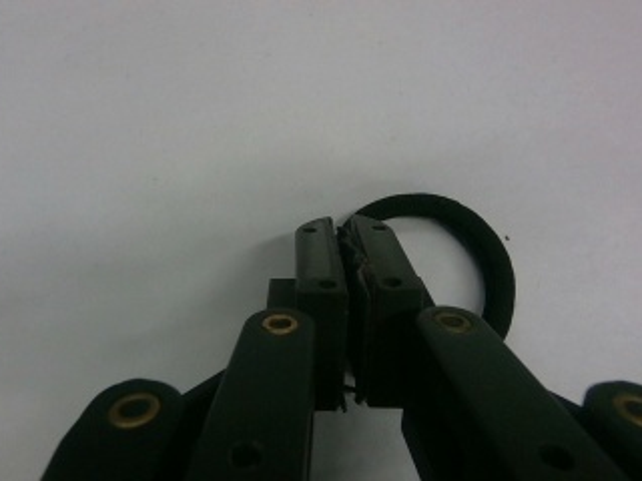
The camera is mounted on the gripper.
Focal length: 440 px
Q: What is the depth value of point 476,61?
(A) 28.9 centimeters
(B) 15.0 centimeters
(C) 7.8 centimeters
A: (B) 15.0 centimeters
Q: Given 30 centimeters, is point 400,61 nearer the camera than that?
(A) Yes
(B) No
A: (A) Yes
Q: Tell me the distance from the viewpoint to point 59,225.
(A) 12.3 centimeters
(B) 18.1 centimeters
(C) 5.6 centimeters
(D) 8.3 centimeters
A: (A) 12.3 centimeters
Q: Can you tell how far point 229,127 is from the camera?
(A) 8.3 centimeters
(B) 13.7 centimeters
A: (B) 13.7 centimeters
